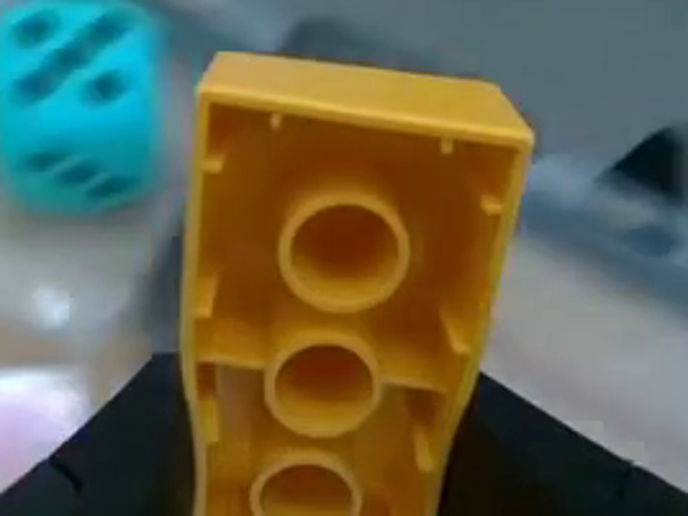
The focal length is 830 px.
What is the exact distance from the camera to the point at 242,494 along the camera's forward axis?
10.3 cm

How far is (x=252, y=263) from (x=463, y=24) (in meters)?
1.617

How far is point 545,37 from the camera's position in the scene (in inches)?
65.92

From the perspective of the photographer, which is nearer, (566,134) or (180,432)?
(180,432)

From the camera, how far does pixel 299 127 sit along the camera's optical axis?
8.7cm

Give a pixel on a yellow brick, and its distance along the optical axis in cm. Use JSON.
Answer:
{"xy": [342, 309], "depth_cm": 9.0}

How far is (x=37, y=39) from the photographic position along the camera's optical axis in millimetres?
383

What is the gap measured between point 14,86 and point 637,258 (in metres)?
0.339

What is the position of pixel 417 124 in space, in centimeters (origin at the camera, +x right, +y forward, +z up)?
(0.7, 8.3, 1.3)

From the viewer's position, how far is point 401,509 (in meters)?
0.105

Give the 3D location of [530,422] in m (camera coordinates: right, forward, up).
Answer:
(0.019, 0.088, -0.017)

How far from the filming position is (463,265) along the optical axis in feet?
0.303

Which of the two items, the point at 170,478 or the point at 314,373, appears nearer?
the point at 170,478

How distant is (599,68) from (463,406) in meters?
1.699

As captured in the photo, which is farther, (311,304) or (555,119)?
(555,119)

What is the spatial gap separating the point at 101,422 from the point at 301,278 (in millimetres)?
25

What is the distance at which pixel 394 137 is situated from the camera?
0.289 ft

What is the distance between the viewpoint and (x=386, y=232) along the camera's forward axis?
0.303 ft
